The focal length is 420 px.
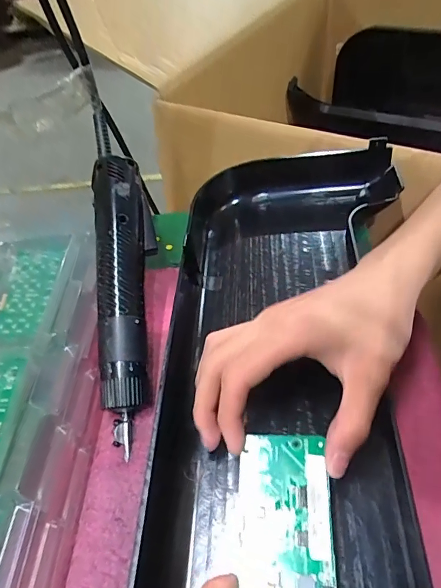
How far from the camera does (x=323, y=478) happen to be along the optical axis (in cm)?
22.2

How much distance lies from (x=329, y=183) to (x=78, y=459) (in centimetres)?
32.3

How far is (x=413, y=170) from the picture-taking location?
0.407m

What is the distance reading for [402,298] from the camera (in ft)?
0.789

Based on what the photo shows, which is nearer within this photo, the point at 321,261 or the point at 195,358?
the point at 195,358

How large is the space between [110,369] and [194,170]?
0.366 m

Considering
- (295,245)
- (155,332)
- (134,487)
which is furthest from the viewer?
(295,245)

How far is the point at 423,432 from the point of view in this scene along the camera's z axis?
0.257m

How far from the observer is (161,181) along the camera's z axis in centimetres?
59.0

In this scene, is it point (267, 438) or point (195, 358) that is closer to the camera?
point (267, 438)

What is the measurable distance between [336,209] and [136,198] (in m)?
0.197

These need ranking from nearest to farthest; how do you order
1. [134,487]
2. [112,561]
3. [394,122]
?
1. [112,561]
2. [134,487]
3. [394,122]

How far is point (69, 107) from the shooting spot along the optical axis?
342 mm

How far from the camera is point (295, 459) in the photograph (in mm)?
232

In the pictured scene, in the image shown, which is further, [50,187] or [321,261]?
[50,187]

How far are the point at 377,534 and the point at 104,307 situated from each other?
0.723 ft

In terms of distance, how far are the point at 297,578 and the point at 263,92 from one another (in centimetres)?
112.7

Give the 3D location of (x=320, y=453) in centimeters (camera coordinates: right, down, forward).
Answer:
(5.5, 8.8, 23.1)

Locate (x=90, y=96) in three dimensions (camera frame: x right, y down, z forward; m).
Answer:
(-0.103, -0.157, 0.347)

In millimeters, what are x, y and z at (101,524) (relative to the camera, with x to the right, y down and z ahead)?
(-72, 138, 251)

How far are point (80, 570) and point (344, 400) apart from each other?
0.579 ft

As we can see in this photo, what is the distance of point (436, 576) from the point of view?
21.1 centimetres

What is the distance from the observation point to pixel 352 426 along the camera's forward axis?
22.4 centimetres
